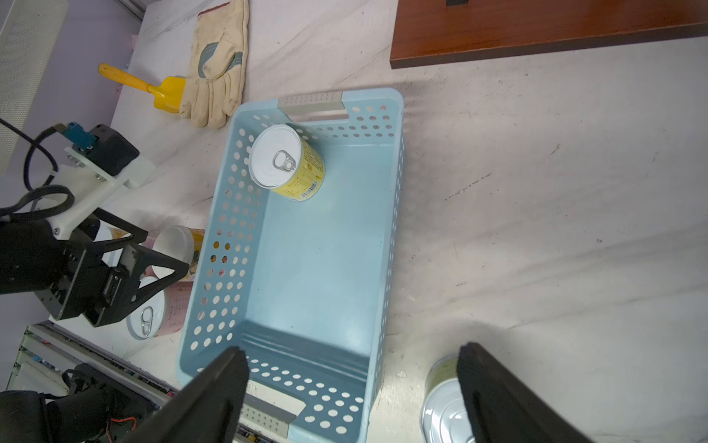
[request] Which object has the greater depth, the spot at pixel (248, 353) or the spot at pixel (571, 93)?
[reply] spot at pixel (248, 353)
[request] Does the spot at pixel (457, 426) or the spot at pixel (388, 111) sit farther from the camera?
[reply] spot at pixel (388, 111)
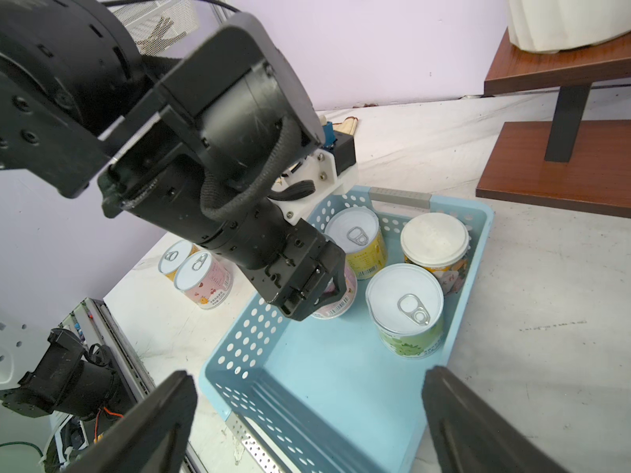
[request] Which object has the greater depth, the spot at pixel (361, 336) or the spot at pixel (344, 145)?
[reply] spot at pixel (361, 336)
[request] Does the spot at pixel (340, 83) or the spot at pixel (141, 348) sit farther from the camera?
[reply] spot at pixel (340, 83)
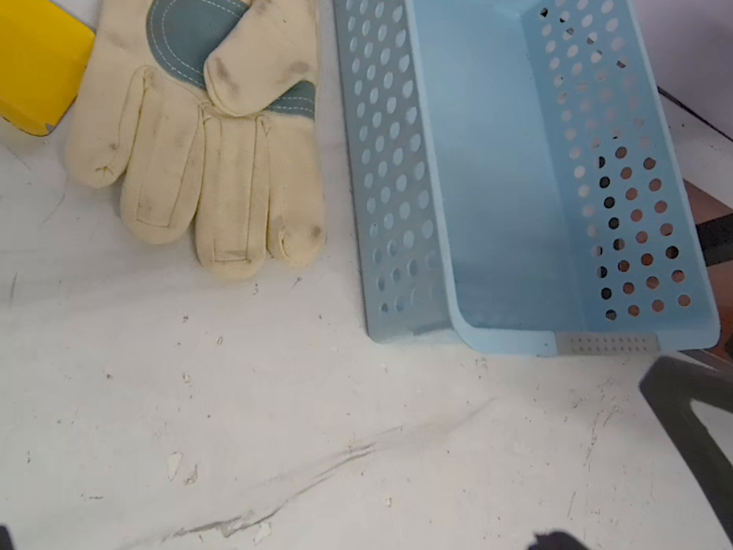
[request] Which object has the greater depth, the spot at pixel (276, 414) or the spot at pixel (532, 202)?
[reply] spot at pixel (532, 202)
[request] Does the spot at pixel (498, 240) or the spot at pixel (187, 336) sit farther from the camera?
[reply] spot at pixel (498, 240)
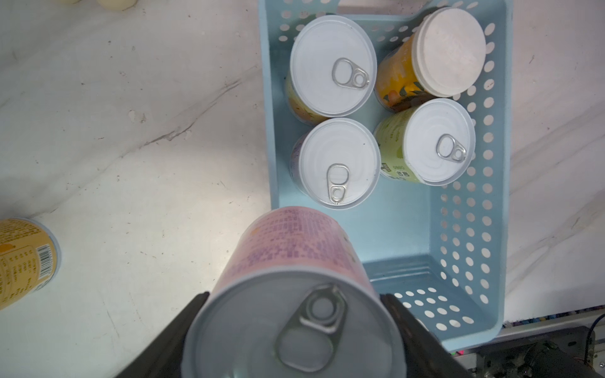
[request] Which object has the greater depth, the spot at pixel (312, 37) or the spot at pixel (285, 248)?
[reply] spot at pixel (312, 37)
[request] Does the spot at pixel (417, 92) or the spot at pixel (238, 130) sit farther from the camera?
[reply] spot at pixel (238, 130)
